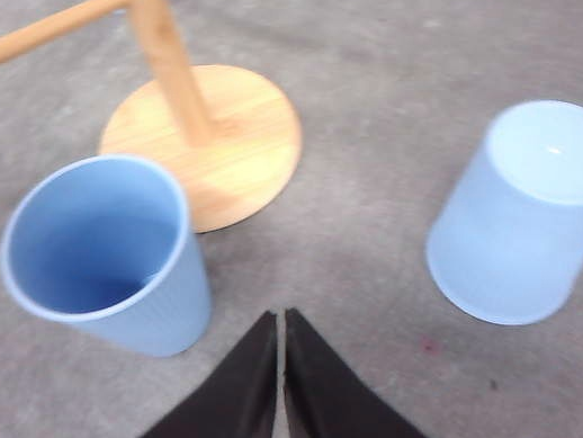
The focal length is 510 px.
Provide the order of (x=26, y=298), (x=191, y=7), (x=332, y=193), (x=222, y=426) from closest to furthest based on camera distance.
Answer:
(x=222, y=426) < (x=26, y=298) < (x=332, y=193) < (x=191, y=7)

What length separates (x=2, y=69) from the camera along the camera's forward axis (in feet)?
1.494

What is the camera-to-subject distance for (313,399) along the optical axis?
3.30 inches

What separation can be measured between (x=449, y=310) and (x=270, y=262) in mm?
112

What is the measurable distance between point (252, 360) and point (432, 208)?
0.261 m

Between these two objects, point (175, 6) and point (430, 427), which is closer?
point (430, 427)

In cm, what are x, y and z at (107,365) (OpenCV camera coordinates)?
(-11.1, 8.8, 30.7)

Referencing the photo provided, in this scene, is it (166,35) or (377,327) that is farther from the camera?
(377,327)

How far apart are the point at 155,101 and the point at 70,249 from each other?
161 millimetres

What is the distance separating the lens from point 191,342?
303 millimetres

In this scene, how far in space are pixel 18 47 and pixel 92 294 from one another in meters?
0.136

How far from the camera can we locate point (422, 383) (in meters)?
0.284

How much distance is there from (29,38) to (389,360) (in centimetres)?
24.2

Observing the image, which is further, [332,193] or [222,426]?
[332,193]

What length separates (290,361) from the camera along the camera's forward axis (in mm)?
102

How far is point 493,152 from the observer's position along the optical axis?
22.5 centimetres

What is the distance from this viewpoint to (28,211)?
239 mm

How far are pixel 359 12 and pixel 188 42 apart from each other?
0.152 m

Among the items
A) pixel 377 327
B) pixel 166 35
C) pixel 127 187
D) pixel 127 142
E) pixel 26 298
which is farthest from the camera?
pixel 127 142

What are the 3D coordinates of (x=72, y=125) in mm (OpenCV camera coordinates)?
(-178, -76, 411)

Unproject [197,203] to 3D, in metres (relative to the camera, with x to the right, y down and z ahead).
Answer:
(-0.064, -0.011, 0.345)

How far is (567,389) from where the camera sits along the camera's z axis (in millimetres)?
276

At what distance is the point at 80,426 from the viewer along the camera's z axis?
29.1cm
